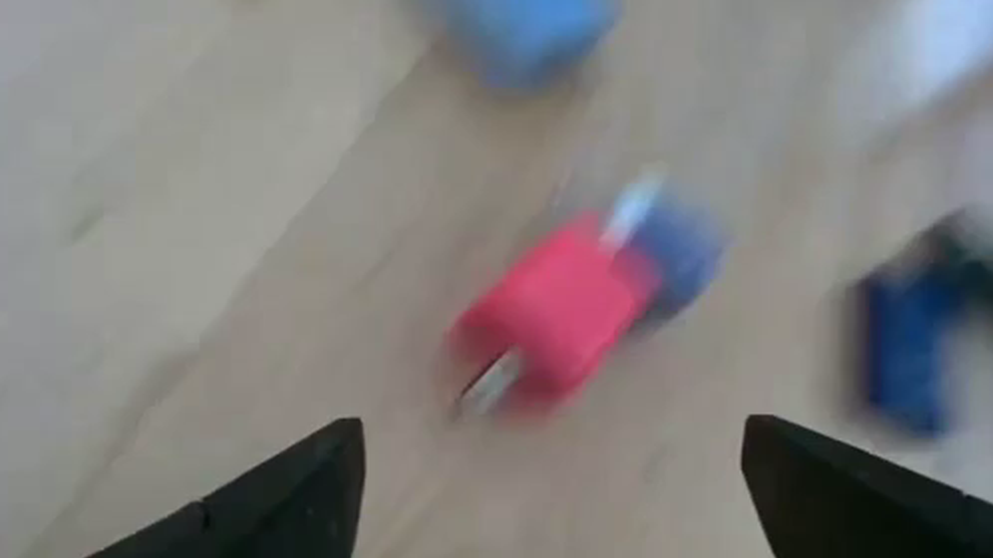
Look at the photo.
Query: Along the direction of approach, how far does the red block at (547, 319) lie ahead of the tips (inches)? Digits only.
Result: 1.5
